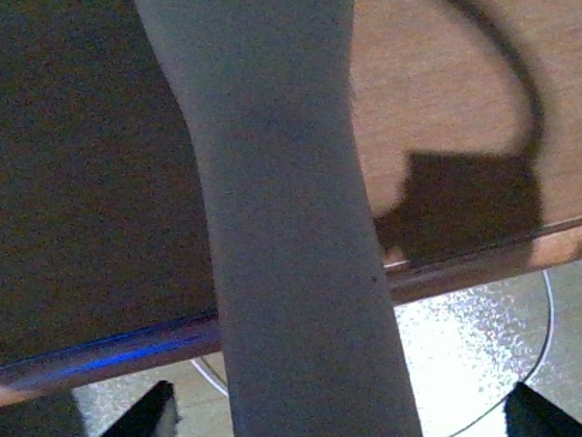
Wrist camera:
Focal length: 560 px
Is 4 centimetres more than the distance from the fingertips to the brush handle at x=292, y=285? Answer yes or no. Yes
